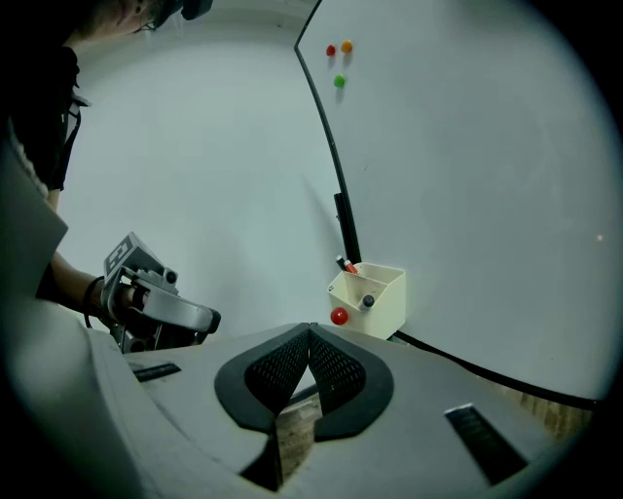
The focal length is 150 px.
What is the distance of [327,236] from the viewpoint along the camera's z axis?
0.804m

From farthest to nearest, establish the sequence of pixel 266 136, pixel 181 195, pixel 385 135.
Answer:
pixel 266 136 > pixel 181 195 > pixel 385 135

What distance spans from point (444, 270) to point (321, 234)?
0.652m

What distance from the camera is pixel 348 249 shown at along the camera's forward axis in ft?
1.101

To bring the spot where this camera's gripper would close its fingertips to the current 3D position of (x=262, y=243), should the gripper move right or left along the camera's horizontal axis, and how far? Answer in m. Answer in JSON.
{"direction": "left", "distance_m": 0.226}

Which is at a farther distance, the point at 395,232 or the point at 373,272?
the point at 373,272

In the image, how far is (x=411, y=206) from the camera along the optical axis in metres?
0.185

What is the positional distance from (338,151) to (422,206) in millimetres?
217

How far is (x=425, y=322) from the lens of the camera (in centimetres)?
19.7

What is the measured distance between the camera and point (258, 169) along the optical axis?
64.4 centimetres

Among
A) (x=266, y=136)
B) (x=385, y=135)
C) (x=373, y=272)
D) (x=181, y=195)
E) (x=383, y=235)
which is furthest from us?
(x=266, y=136)

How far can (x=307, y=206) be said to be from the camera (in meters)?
0.752

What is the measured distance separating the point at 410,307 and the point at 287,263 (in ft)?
1.888

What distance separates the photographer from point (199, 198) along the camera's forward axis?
542mm

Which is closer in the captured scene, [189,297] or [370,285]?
[370,285]

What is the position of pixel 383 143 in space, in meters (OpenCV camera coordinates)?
(0.111, -0.166, 0.190)

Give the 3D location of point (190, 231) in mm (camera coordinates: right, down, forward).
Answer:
(-532, -76, 533)

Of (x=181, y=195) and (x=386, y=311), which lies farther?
(x=181, y=195)

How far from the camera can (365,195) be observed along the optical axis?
0.262 metres

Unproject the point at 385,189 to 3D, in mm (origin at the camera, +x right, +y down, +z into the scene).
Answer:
(121, -97, 217)

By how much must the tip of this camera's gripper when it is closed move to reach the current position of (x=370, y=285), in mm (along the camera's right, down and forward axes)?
(106, 8, 130)

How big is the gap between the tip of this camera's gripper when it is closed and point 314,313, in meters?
0.743

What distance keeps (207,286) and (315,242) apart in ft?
1.853

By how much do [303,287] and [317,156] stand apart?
745mm

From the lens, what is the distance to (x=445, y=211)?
0.143 m

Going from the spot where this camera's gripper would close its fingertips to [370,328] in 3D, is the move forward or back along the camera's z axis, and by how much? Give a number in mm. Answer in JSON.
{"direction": "forward", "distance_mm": 86}

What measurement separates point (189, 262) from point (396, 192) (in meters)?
0.759
